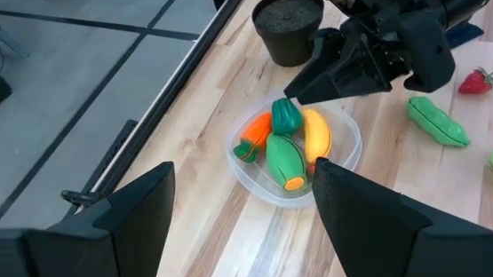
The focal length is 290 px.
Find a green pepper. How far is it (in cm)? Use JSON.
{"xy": [432, 119], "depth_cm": 38.9}
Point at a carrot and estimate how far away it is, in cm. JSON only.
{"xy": [257, 132], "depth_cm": 44.1}
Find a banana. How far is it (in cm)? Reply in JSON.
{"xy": [317, 130], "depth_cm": 41.8}
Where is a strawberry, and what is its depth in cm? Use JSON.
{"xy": [477, 84], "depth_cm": 40.2}
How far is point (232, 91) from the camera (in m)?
0.555
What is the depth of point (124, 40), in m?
2.309
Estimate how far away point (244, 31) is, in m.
0.645
